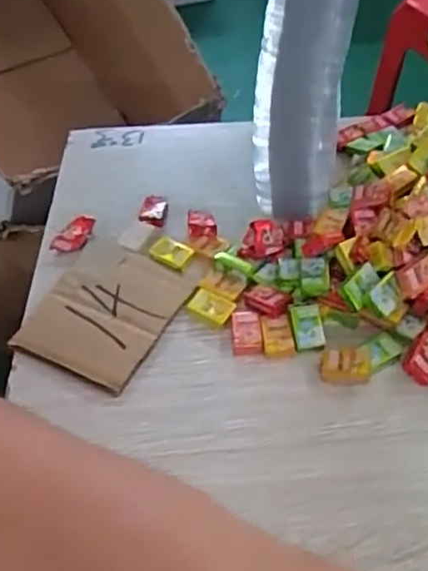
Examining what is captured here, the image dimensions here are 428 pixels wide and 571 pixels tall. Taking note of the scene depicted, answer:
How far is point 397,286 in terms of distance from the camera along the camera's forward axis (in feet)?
1.20

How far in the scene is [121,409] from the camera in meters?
0.36

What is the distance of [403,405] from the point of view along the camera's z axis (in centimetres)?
34.9

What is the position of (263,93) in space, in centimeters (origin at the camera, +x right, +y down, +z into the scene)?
(2.9, -11.2, 37.3)

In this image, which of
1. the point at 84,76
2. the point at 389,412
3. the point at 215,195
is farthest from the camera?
the point at 84,76

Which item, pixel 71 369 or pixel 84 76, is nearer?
pixel 71 369

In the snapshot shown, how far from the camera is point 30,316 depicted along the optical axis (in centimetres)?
40.2

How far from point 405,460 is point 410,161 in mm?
197

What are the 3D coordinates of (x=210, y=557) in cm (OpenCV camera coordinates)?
(-0.1, 9.8, 24.2)

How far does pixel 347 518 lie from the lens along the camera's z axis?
0.31 m

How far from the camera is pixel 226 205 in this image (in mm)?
471

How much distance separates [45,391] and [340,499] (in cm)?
17.2

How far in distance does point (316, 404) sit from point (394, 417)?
0.137 ft

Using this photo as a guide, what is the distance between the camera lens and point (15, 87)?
1210mm

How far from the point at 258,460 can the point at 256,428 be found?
1.8 centimetres

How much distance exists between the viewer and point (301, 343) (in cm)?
37.3

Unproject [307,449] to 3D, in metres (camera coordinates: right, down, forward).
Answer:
(0.048, 0.084, 0.339)

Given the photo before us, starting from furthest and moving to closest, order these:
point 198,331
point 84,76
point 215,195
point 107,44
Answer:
point 107,44
point 84,76
point 215,195
point 198,331

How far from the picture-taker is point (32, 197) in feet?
3.01

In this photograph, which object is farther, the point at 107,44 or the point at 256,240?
the point at 107,44

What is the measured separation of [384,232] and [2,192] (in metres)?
0.70

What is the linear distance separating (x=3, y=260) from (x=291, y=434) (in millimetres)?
726
